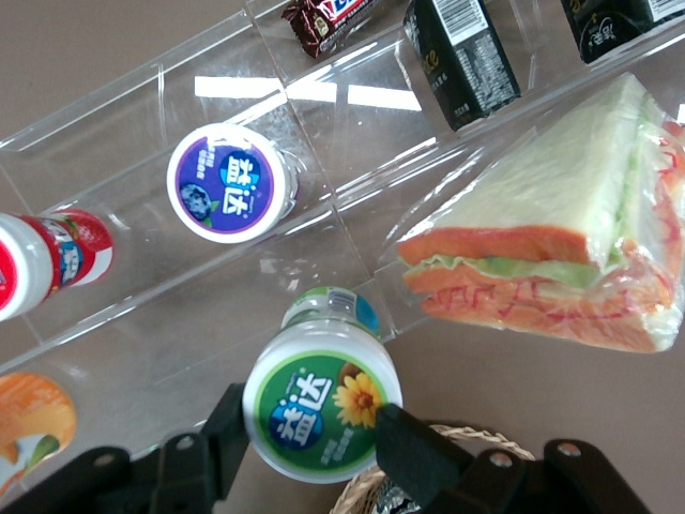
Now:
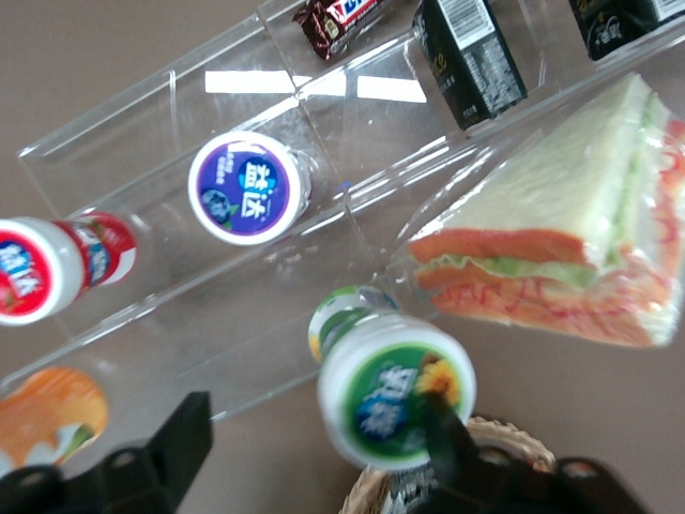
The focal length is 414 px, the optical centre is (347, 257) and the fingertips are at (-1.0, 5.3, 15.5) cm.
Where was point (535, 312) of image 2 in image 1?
[531, 315]
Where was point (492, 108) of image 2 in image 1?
[485, 106]
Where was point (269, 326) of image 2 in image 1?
[251, 330]
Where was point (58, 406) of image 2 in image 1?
[19, 415]
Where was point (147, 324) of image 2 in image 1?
[122, 327]
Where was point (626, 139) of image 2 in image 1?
[625, 135]
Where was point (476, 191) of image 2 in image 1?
[468, 189]
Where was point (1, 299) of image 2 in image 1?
out of view
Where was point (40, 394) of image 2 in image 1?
[0, 402]
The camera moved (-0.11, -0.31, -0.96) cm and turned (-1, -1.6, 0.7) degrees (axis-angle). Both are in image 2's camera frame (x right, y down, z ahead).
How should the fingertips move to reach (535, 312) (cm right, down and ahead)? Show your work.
Match in image 1: (531, 315)
Lens distortion: small
Corrected for the turn = (531, 315) rotated by (1, 1.6, -0.7) degrees = (545, 306)
Disparity in x = 545 - 535 = 10 px
Pixels from centre = 545 - 347 = 198 px
Depth = (focal length * move right - pixels from centre * move ahead) / disparity = (414 * (-0.11) - 198 * (-0.96)) / 10 = (-45.54 - (-190.08)) / 10 = 144.54 / 10 = 14.5 cm
Right of the camera = (x - centre x) * depth / focal length = (535 - 347) * 14.5 / 414 = 6.6 cm
Down from the camera = (y - centre y) * depth / focal length = (312 - 257) * 14.5 / 414 = 1.9 cm
From the fingertips = (right, down, depth) - fingertips = (6.6, 1.9, 14.5) - (-1.0, 5.3, 15.5) = (7.6, -3.4, -1.0) cm
Would closing now pinch that exact spot? no
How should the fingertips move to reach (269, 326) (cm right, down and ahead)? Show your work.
Match in image 1: (251, 330)
Lens distortion: small
Corrected for the turn = (251, 330) rotated by (1, 1.6, -0.7) degrees = (264, 323)
Disparity in x = 264 - 269 = -5 px, too small to triangulate
Estimated depth ≈ 23.6 cm
Right of the camera = (x - centre x) * depth / focal length = (269 - 347) * 23.6 / 414 = -4.4 cm
Down from the camera = (y - centre y) * depth / focal length = (326 - 257) * 23.6 / 414 = 3.9 cm
From the fingertips = (right, down, depth) - fingertips = (-4.4, 3.9, 23.6) - (-1.0, 5.3, 15.5) = (-3.4, -1.4, 8.1) cm
Would closing now pinch that exact spot? no
